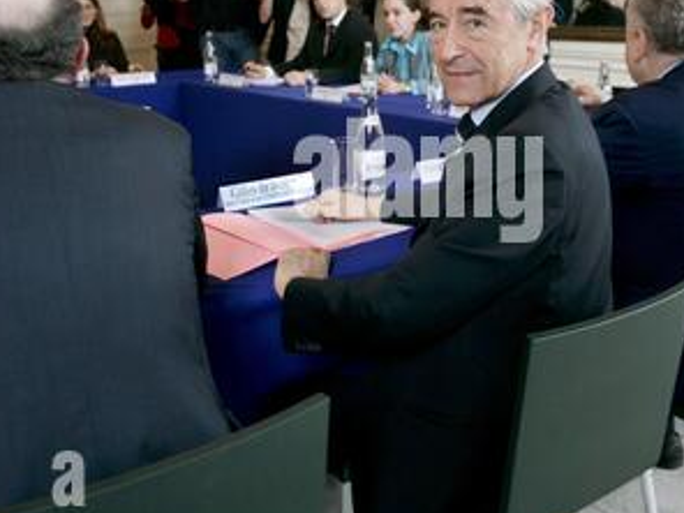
> The chair backrest at (204,488) or the man in dark suit at (467,262), farther from camera?
the man in dark suit
> What width must the gripper clear to close on the plastic water bottle at (370,151)?
0.2 feet
> What's the real length of the name plate at (266,192), longest dimension?
0.6 feet
> Give the true size of the plastic water bottle at (370,151) along its longest axis.
0.6 feet
